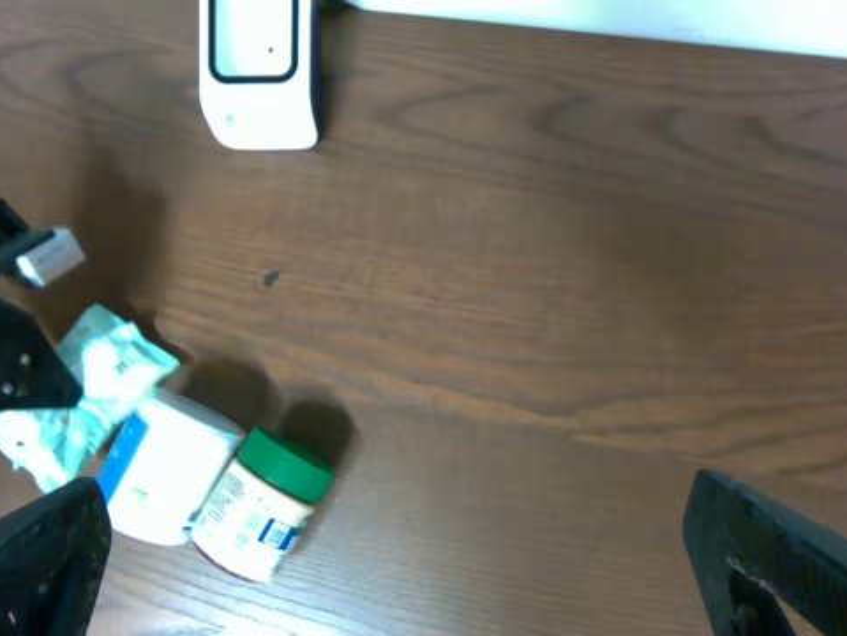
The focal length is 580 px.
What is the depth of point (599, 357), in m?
0.433
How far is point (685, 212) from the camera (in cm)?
45.4
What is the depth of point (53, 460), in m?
0.412
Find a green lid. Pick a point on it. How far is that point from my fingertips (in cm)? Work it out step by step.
Where the fingertips would meet: at (385, 526), depth ≈ 9.5 cm
Green lid: at (288, 467), depth ≈ 37.5 cm
Ahead = object depth − fingertip depth = 37.5 − 9.5 = 28.0 cm
Right of the fingertips ≈ -6.4 cm
Down from the fingertips ≈ 6.4 cm
Total distance = √(ahead² + right² + down²) = √(28.0² + (-6.4)² + 6.4²) = 29.4 cm
